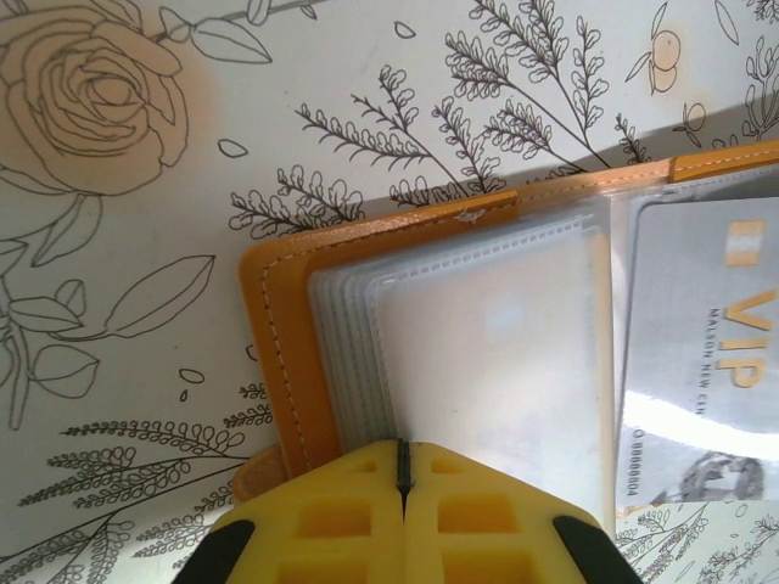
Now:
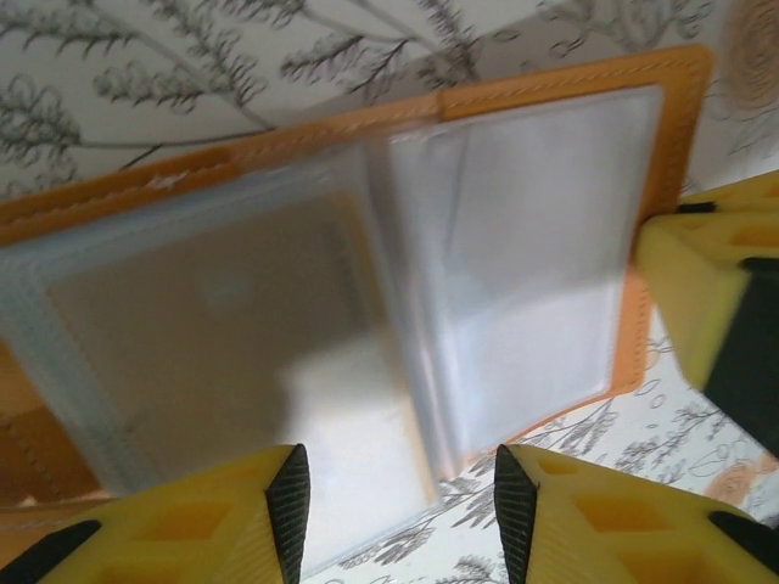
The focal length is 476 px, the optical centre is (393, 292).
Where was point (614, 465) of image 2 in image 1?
[698, 574]
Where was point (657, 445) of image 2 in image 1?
[736, 556]
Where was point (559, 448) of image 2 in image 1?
[658, 551]
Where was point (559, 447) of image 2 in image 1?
[658, 550]
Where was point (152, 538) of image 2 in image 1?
on the gripper
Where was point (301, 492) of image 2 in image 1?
on the gripper
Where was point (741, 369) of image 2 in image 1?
out of view
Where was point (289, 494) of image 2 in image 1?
on the gripper
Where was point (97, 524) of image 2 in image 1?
on the gripper
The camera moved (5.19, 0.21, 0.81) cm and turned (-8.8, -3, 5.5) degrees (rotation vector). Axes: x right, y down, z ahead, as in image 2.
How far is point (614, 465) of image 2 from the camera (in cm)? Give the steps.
Same point in image 1: (698, 574)
Lens distortion: small
Corrected for the turn = (698, 574) rotated by (8.8, 3, -5.5) degrees = (733, 461)
Shift in x = 733 - 614 = 119 px
Pixels from centre = 733 - 393 = 340 px
Depth = (focal length × move right - pixels from centre × move ahead) / shift = (476 × 5.19 - 340 × 0.81) / 119 = (2470.44 - 275.4) / 119 = 2195.04 / 119 = 18.4 cm
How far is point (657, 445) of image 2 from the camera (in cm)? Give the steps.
Same point in image 1: (736, 556)
Lens distortion: small
Corrected for the turn = (736, 556) rotated by (8.8, 3, -5.5) degrees = (771, 442)
Shift in x = 771 - 657 = 114 px
Pixels from centre = 771 - 393 = 378 px
Depth = (focal length × move right - pixels from centre × move ahead) / shift = (476 × 5.19 - 378 × 0.81) / 114 = (2470.44 - 306.18) / 114 = 2164.26 / 114 = 19.0 cm
